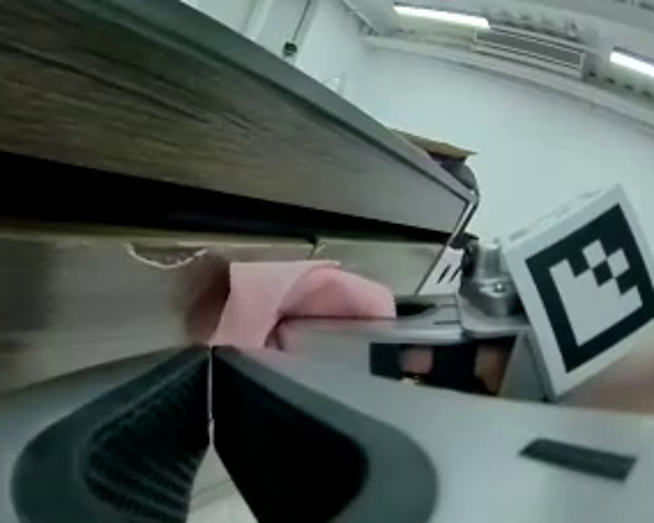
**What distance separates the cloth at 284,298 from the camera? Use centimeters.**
20.2

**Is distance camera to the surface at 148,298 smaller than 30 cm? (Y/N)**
Y

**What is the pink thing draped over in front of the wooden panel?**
A grey gripper part

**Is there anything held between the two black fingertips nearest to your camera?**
No, the two black fingertips are closed together with nothing visible between them.

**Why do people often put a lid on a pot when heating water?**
A lid keeps heat and steam in, so the water boils faster.

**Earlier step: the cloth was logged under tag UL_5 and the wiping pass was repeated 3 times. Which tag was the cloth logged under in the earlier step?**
The cloth was logged under tag UL_5.

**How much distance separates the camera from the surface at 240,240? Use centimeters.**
19.2

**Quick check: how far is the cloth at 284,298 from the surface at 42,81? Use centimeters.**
16.2

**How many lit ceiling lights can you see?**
Two

